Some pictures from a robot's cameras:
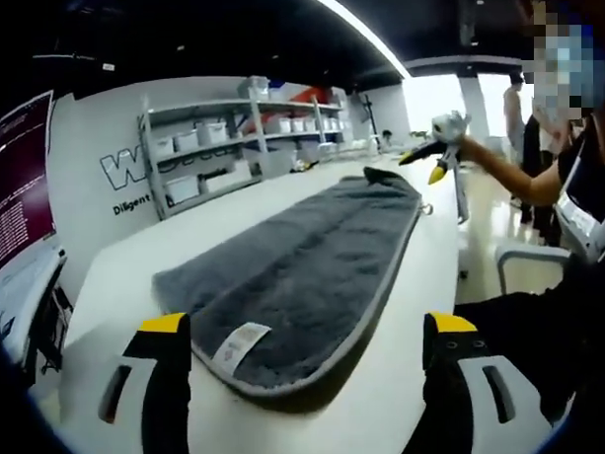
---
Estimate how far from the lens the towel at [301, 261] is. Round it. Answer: 27 cm
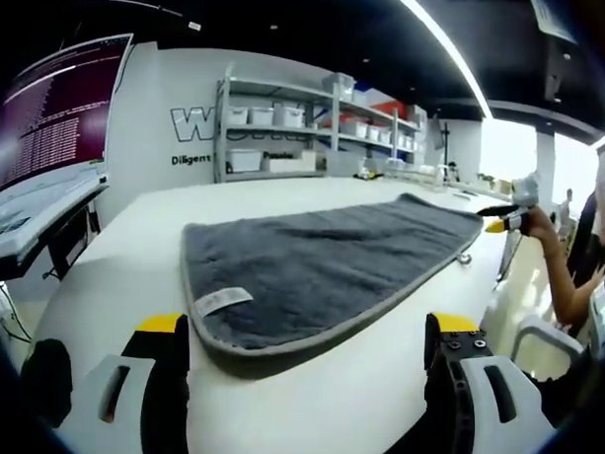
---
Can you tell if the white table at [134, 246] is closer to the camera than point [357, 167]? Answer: Yes
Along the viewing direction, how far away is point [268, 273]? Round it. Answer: 24 cm
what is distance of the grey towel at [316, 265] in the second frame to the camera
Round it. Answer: 26 cm
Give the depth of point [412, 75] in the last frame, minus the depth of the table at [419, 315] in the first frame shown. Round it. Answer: 293 cm
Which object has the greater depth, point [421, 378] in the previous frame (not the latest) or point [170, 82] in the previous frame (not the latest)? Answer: Point [170, 82] in the previous frame (not the latest)
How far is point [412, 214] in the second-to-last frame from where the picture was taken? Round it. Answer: 33 cm
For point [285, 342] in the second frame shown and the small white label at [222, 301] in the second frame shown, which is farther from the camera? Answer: The small white label at [222, 301] in the second frame shown
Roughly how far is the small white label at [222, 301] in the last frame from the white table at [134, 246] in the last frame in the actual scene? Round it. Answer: 26 cm
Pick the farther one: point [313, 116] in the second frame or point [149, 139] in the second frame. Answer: Point [313, 116] in the second frame
